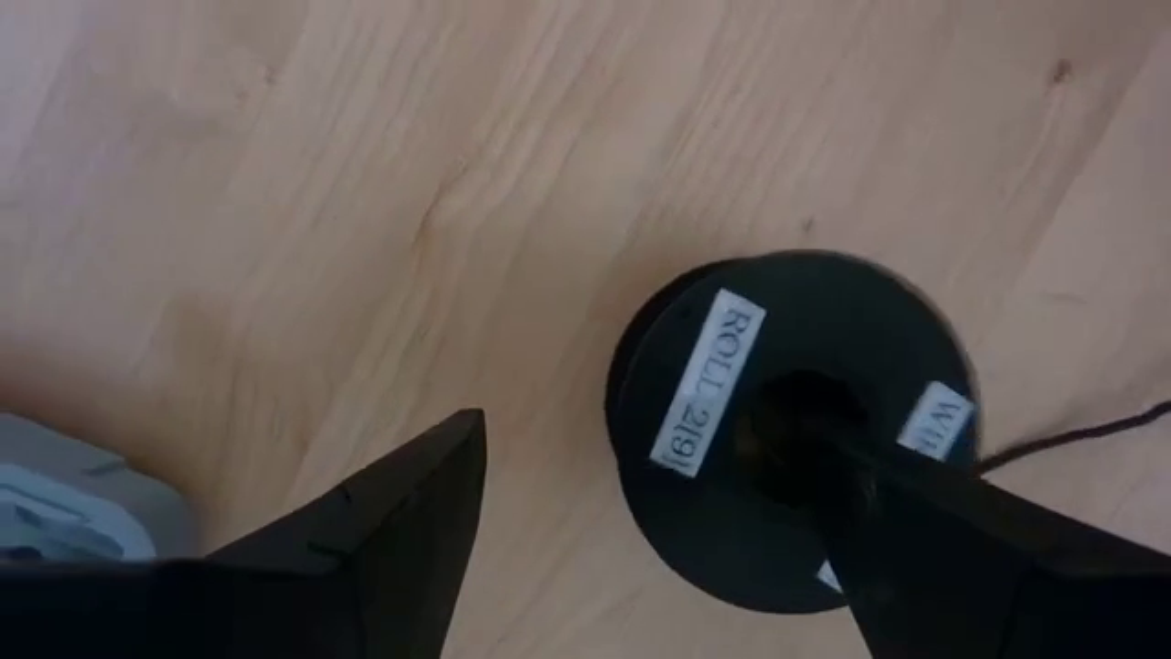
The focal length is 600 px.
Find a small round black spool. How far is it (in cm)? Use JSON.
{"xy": [855, 345], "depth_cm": 10.6}
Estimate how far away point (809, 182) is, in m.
0.137
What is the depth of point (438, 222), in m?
0.136
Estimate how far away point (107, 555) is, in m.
0.129
